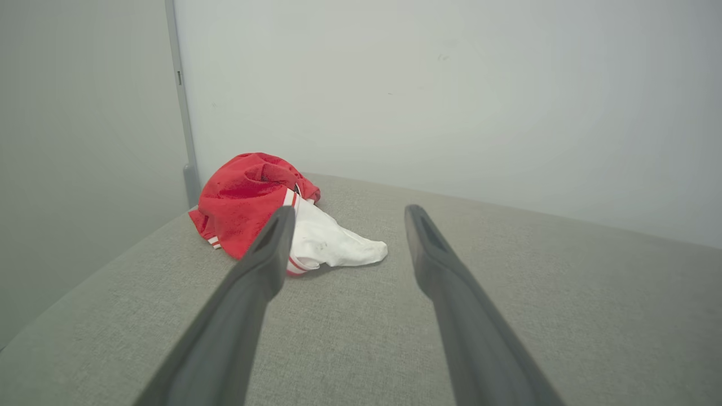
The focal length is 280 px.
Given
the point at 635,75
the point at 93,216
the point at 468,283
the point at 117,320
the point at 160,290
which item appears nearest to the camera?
the point at 468,283

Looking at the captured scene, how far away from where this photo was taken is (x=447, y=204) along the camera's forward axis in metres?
0.48

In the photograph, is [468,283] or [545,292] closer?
[468,283]

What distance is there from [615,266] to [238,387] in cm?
47.2

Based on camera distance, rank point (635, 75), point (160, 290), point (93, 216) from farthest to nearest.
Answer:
point (93, 216) → point (635, 75) → point (160, 290)

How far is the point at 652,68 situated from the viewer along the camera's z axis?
21.12 inches

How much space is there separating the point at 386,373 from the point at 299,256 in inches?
5.19

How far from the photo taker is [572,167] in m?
0.65

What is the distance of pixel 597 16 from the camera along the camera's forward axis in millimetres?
529

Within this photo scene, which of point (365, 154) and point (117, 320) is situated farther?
point (365, 154)

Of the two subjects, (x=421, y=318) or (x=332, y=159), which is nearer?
(x=421, y=318)

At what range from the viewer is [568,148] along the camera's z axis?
63.5cm

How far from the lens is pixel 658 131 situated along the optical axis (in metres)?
0.58

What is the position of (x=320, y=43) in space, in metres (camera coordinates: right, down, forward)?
(-0.096, -0.368, 0.674)

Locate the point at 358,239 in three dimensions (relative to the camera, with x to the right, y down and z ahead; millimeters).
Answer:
(-2, 58, 344)

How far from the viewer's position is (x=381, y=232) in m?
0.38

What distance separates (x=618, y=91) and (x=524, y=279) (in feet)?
1.79

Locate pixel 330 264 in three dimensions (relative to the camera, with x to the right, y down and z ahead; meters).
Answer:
(-0.032, 0.079, 0.303)

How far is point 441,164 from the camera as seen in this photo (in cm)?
72.0

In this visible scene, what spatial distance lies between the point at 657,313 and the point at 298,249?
0.40 metres

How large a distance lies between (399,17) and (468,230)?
500 mm

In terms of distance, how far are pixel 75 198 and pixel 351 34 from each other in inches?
29.19

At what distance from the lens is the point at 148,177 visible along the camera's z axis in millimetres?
771
